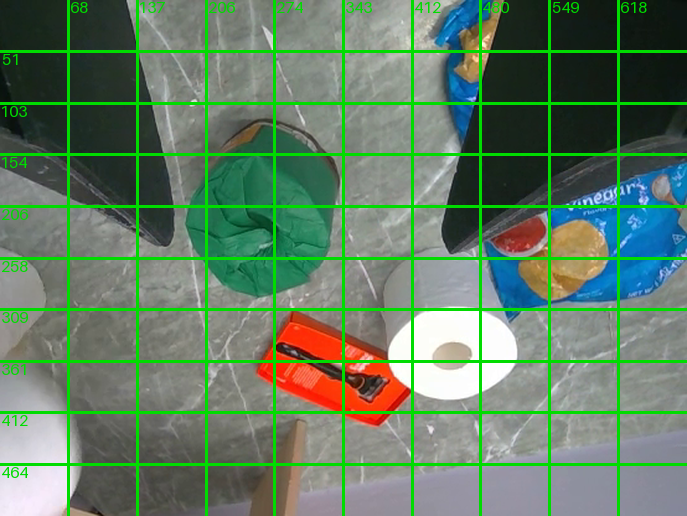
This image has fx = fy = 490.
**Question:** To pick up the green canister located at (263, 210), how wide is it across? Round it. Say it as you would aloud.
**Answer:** Eleven centimetres.

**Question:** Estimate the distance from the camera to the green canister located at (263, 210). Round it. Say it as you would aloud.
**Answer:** Thirty-six centimetres.

